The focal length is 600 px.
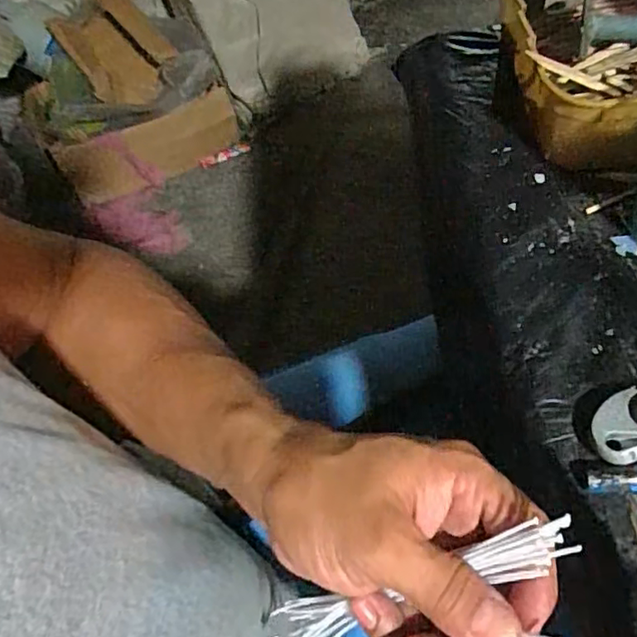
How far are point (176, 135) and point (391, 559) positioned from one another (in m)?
1.40

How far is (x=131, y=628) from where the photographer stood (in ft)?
0.91

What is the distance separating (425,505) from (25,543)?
0.14 metres

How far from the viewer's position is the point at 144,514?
0.31m

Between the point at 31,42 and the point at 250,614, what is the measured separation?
1.59m

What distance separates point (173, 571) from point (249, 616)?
0.221ft

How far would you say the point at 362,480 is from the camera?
10.07 inches

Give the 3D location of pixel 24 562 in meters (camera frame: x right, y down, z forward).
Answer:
(-0.091, 0.077, 0.236)

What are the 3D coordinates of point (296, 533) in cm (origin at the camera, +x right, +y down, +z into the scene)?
(-0.4, 8.3, 26.2)

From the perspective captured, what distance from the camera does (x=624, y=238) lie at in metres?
0.33

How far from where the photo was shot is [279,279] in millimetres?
1305

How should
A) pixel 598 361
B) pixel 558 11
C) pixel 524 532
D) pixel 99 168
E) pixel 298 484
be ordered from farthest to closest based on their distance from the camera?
pixel 99 168
pixel 558 11
pixel 598 361
pixel 298 484
pixel 524 532

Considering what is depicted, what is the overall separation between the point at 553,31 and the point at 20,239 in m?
0.36

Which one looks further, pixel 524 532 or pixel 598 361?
pixel 598 361

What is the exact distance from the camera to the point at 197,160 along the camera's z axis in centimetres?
147.7

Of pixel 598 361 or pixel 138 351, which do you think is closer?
pixel 598 361

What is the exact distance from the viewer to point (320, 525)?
0.831ft

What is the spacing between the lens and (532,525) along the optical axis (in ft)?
0.77

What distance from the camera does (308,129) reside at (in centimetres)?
152.9

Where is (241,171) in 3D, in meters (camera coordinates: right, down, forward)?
(-0.170, -0.364, 1.465)

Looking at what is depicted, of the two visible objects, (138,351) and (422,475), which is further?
(138,351)

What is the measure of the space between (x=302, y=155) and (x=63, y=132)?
0.53 meters

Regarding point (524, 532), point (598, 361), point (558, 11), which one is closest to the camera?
point (524, 532)
